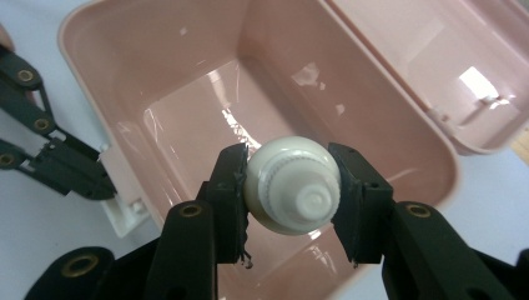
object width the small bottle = 0.028 m.
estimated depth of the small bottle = 0.077 m.
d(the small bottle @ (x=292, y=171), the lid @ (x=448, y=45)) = 0.231 m.
